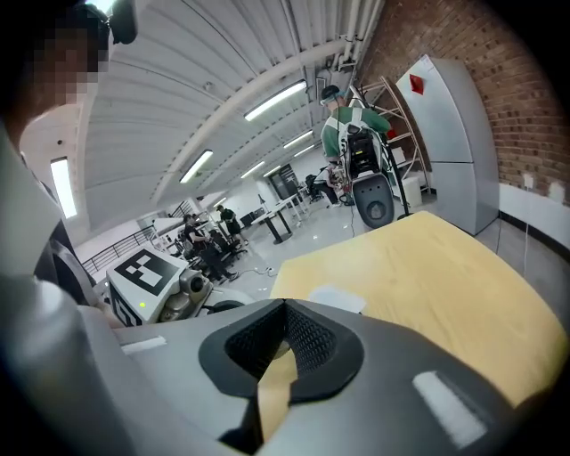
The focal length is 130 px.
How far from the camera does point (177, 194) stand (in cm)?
346.8

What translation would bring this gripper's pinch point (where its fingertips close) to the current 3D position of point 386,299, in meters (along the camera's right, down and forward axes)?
(0.211, 0.086, 0.111)

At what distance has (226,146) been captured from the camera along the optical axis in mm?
3025

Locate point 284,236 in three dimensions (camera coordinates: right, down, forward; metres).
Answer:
(-0.020, 0.137, 3.374)

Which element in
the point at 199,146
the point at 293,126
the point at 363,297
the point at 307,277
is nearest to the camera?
the point at 363,297

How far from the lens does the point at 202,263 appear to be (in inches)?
120.57

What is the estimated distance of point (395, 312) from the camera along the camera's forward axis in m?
0.183

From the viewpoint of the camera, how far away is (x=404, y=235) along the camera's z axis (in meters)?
0.331

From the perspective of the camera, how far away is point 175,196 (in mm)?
3429

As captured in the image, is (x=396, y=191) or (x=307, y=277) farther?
(x=396, y=191)

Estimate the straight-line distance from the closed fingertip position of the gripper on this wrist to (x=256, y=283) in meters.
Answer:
2.151

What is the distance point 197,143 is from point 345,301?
10.084ft

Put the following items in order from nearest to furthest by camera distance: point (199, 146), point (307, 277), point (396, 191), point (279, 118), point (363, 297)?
point (363, 297), point (307, 277), point (396, 191), point (199, 146), point (279, 118)

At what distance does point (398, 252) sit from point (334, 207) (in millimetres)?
3484

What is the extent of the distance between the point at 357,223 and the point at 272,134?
344.1cm

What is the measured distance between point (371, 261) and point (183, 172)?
12.602 feet

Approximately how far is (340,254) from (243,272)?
263.0 cm

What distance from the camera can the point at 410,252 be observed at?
273 mm

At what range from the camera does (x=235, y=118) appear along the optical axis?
2162 mm

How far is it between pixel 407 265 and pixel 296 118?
14.905 ft

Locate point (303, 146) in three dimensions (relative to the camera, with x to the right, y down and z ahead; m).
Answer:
(0.695, -3.287, 4.710)

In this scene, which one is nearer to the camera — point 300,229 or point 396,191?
point 396,191

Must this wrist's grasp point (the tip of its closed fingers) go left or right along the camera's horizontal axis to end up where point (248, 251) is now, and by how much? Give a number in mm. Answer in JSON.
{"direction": "left", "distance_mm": 1105}

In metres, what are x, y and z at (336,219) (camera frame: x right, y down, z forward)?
(1.071, -0.242, 2.731)

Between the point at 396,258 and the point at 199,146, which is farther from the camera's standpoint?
the point at 199,146

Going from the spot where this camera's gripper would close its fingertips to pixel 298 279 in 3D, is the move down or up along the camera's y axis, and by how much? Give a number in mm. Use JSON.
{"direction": "down", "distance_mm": 106}

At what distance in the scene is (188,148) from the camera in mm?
2041
